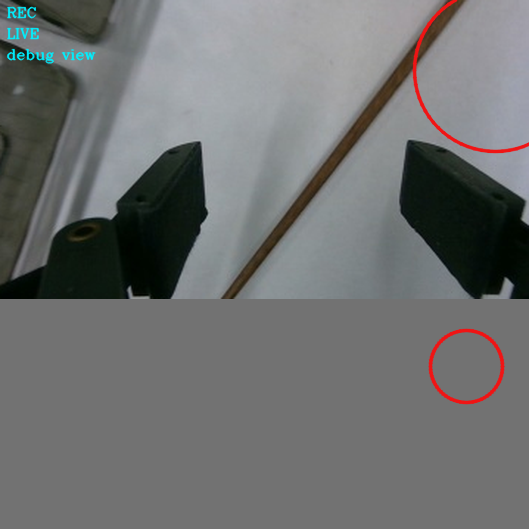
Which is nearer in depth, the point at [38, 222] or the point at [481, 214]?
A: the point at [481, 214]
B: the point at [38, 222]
A
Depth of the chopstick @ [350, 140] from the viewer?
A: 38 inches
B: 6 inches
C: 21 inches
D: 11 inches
B
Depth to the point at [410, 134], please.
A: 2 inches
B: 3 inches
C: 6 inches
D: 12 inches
C
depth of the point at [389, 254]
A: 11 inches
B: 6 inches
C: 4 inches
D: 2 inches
B
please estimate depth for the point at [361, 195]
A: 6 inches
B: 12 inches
A
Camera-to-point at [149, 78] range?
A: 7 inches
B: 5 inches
A
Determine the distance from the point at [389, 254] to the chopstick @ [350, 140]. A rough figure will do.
2 inches
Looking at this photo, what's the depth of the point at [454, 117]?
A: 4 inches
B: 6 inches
B
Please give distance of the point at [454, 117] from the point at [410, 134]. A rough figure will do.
1 inch
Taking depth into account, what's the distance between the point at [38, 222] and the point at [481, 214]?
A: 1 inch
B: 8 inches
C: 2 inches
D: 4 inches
B
